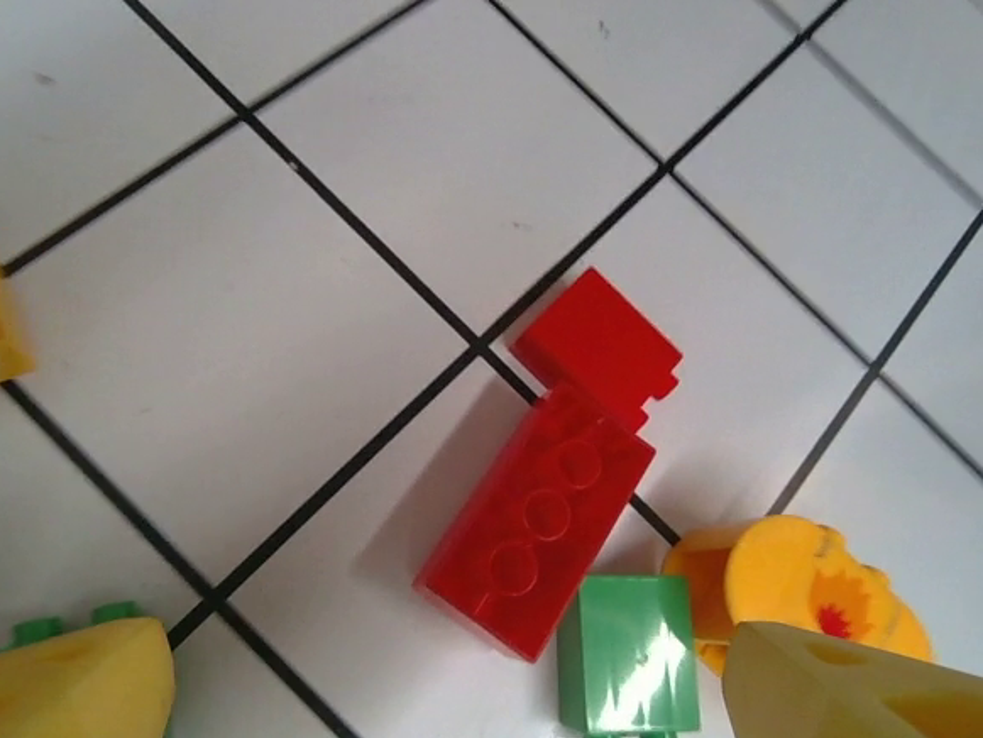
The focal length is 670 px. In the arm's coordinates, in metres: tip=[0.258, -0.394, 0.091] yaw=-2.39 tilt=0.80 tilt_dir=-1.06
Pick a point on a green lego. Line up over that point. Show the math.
Green lego: pixel (628, 664)
Spot straight below the gripper: (368, 640)
Offset right in the picture ≈ 0.063 m
Offset up in the picture ≈ -0.006 m
Picture right, in the arm's axes = (cos(yaw), sin(yaw)) = (cos(-2.39), sin(-2.39)) = (-0.731, -0.683)
Picture up, in the arm's axes = (-sin(yaw), cos(yaw)) = (0.683, -0.731)
Move = offset right × picture right + offset up × picture up = 0.063 × (-0.731, -0.683) + (-0.006) × (0.683, -0.731) = (-0.050, -0.039) m
Goal = tip + move = (0.258, -0.394) + (-0.050, -0.039) = (0.208, -0.433) m
Length of the move = √((-0.050)² + (-0.039)²) = 0.063 m
Lined up before moving (within 0.02 m)? 0.063 ≥ 0.02, so no
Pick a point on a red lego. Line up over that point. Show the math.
Red lego: pixel (511, 562)
Spot straight below the gripper: (368, 640)
Offset right in the picture ≈ 0.031 m
Offset up in the picture ≈ 0.018 m
Picture right, in the arm's axes = (cos(yaw), sin(yaw)) = (cos(-2.39), sin(-2.39)) = (-0.731, -0.683)
Picture up, in the arm's axes = (-sin(yaw), cos(yaw)) = (0.683, -0.731)
Move = offset right × picture right + offset up × picture up = 0.031 × (-0.731, -0.683) + 0.018 × (0.683, -0.731) = (-0.010, -0.034) m
Goal = tip + move = (0.258, -0.394) + (-0.010, -0.034) = (0.248, -0.428) m
Length of the move = √((-0.010)² + (-0.034)²) = 0.035 m
Lined up before moving (within 0.02 m)? 0.035 ≥ 0.02, so no
